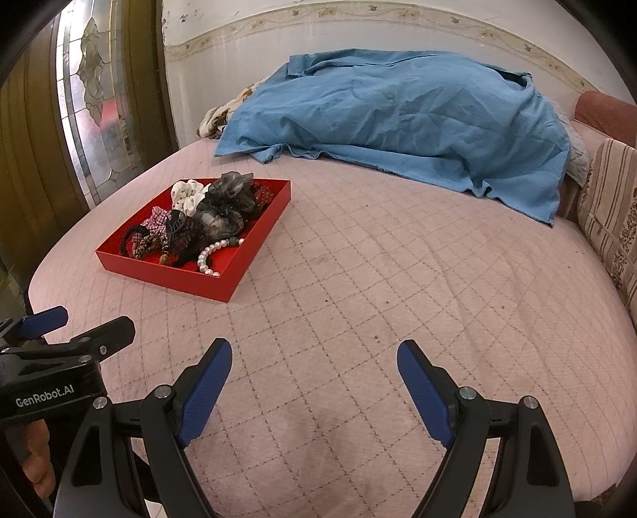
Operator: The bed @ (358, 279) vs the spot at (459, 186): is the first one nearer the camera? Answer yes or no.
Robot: Yes
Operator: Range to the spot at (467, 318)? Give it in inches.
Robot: Roughly 8.7 in
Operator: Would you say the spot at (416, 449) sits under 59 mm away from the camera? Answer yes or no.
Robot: No
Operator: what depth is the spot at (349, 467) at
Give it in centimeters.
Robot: Roughly 12.8 cm
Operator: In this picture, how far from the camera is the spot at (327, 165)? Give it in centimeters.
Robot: Roughly 53.3 cm
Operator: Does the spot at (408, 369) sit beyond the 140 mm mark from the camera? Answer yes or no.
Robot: No
